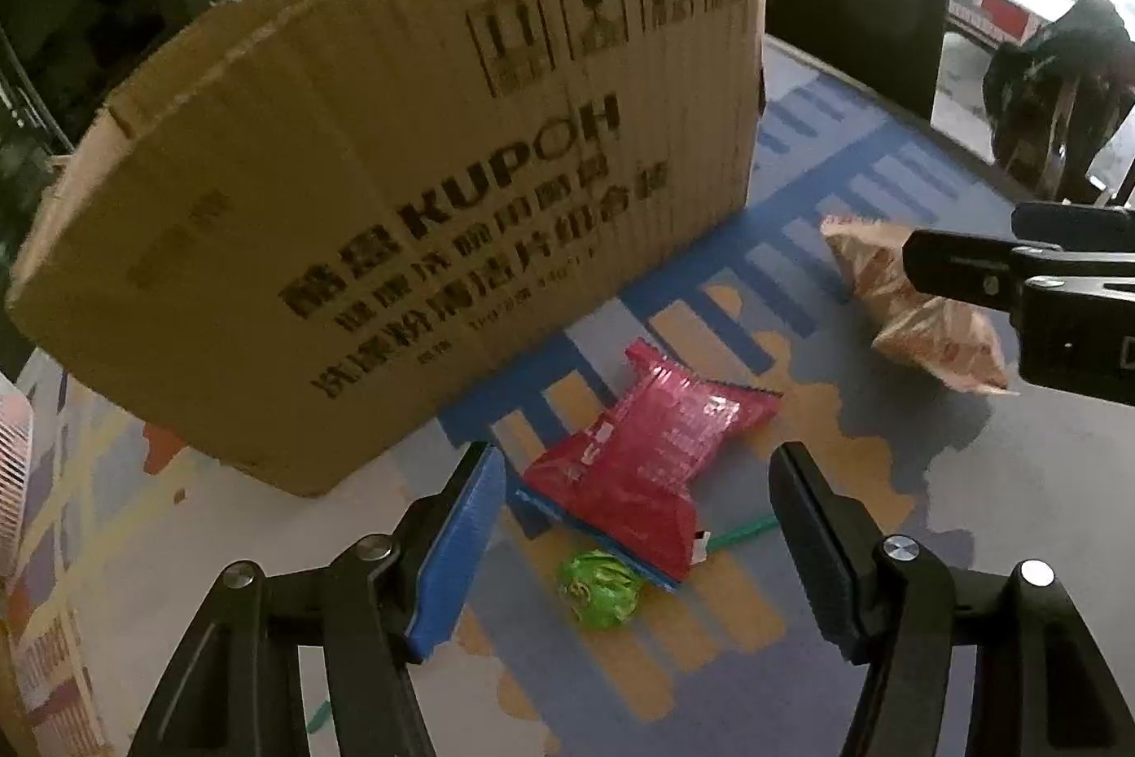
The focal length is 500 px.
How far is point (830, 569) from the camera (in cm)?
7.3
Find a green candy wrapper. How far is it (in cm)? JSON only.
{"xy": [599, 586], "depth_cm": 12.7}
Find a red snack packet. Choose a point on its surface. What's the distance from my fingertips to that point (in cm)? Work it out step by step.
Where the fingertips would meet: at (635, 452), depth: about 13.1 cm
Red snack packet: at (622, 475), depth: about 13.7 cm
Ahead = object depth - fingertip depth = 13.7 - 13.1 = 0.6 cm
Right of the fingertips: about -0.4 cm
Down from the fingertips: about 0.8 cm
Straight-line distance = sqrt(ahead^2 + right^2 + down^2) = sqrt(0.6^2 + (-0.4)^2 + 0.8^2) = 1.1 cm
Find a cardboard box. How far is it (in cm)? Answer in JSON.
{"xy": [427, 141], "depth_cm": 10.1}
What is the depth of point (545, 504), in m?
0.14
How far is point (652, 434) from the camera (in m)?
0.14
